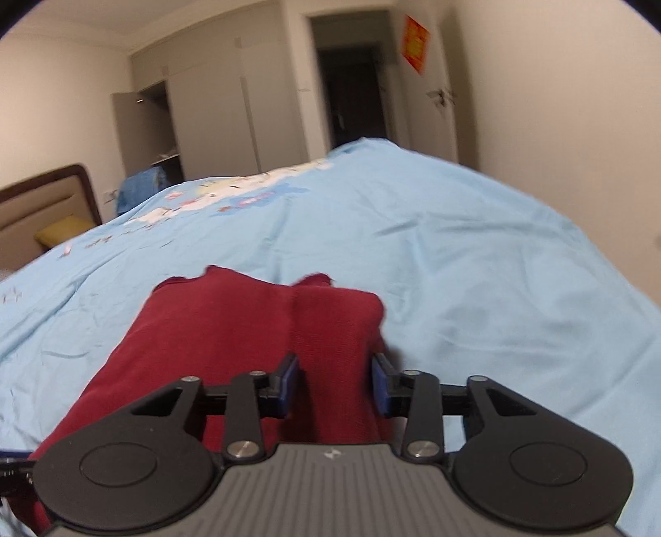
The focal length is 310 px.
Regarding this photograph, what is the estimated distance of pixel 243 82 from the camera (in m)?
2.292

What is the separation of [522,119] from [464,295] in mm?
1852

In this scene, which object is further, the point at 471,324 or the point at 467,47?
the point at 467,47

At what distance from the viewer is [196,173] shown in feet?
8.792

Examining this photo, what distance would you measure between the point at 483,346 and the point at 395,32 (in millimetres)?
2985

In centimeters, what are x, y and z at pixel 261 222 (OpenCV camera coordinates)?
(-13.7, -11.8, 54.7)

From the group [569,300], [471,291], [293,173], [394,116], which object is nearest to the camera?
[569,300]

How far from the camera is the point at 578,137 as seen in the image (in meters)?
0.984

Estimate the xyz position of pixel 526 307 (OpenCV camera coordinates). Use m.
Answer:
(0.143, 0.016, 0.196)

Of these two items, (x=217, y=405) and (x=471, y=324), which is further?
(x=471, y=324)

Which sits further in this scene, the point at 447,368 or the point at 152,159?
the point at 152,159

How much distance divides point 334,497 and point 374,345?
0.113 metres

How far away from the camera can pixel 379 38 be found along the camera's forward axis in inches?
115.24

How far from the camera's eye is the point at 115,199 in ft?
7.219

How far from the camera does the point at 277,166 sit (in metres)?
2.681

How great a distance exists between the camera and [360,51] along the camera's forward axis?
331.6 cm

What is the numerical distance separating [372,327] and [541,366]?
0.111 meters

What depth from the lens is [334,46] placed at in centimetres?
300.7

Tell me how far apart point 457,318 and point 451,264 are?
0.306 ft

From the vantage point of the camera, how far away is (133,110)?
2299 millimetres

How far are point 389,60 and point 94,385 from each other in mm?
4340

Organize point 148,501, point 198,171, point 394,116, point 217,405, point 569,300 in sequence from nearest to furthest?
point 148,501 → point 217,405 → point 569,300 → point 198,171 → point 394,116

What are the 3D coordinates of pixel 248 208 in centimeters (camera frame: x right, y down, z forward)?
(-20.9, -18.6, 69.7)
